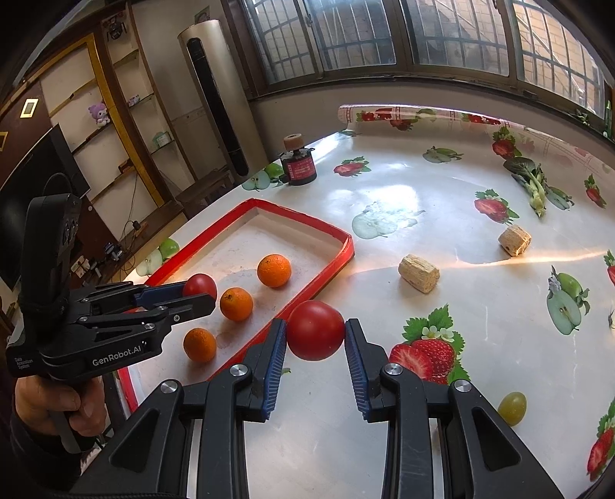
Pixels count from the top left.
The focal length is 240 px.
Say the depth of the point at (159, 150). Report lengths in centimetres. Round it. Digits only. 151
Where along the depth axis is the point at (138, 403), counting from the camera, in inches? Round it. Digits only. 7
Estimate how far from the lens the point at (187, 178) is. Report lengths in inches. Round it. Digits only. 72
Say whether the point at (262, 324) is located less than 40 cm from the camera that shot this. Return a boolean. true
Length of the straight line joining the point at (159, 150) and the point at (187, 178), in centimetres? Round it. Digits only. 39
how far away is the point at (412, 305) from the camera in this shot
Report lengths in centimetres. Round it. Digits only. 21
